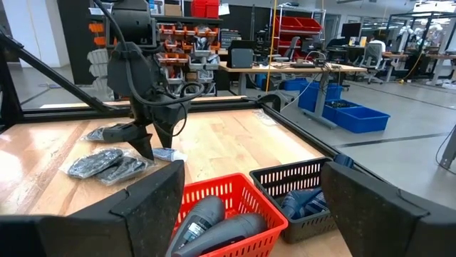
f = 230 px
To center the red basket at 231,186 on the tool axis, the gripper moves 0.01 meters left and 0.13 meters down.
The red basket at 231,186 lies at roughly 0.32 meters from the camera.
